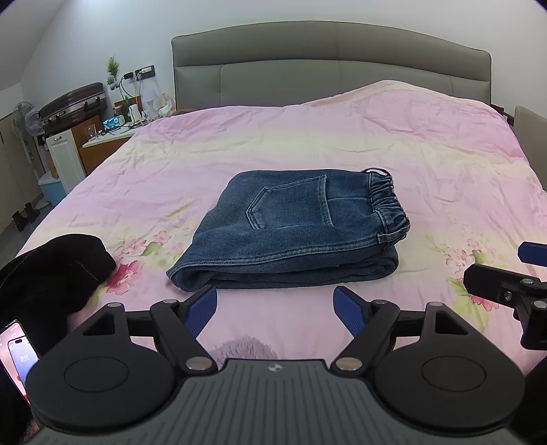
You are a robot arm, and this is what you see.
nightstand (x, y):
(x=106, y=137)
